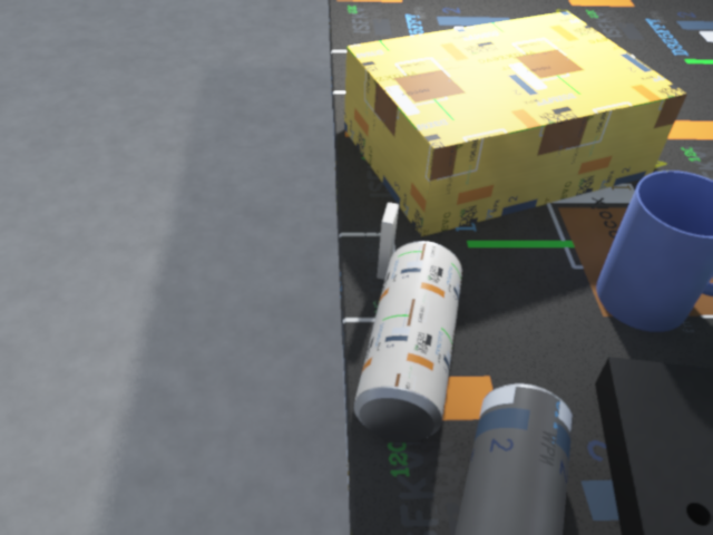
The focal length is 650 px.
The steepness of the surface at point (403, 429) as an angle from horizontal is 90 degrees.
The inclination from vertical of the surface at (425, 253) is 86 degrees.
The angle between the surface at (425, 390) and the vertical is 60 degrees.
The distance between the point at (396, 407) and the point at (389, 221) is 5.7 inches.
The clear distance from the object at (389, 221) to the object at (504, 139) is 1.5 inches.
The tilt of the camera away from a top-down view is 45 degrees.
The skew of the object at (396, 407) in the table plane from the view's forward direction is 10 degrees.
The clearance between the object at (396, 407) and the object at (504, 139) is 2.3 inches.
